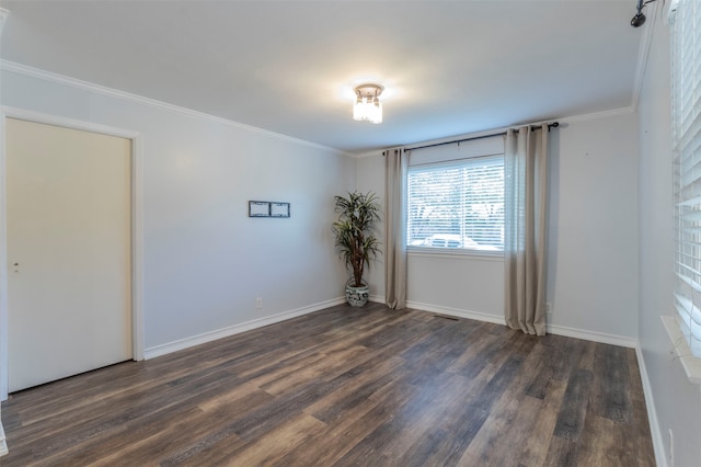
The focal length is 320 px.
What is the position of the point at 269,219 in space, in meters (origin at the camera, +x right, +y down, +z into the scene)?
(-1.08, -0.18, 4.29)

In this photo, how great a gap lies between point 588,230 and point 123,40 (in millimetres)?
4602

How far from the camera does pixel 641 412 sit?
2.20 meters

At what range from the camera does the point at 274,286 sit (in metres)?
4.34

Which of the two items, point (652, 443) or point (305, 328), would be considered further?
point (305, 328)

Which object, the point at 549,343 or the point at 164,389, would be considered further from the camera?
the point at 549,343

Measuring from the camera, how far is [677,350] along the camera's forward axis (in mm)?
1093

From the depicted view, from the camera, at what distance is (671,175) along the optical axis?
55.7 inches

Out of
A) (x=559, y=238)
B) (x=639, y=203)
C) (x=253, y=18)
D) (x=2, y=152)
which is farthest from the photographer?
(x=559, y=238)

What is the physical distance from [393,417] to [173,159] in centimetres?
317

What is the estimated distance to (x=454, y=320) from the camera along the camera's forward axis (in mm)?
4359

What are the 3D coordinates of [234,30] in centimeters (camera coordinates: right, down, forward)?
(-73, -128, 201)

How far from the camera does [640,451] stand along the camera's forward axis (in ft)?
6.07

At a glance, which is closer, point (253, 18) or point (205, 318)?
point (253, 18)

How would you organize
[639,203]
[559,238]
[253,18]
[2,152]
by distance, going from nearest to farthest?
[253,18]
[2,152]
[639,203]
[559,238]

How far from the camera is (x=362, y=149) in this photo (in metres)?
5.25

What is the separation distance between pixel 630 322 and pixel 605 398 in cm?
146

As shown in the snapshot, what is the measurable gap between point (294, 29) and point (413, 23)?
74 cm

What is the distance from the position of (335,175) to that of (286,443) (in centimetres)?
401

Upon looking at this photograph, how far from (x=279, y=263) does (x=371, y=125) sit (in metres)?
2.20

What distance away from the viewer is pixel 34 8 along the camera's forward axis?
1808mm

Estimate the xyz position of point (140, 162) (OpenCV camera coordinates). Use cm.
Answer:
(-203, -68, 309)

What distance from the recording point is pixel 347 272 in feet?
18.1
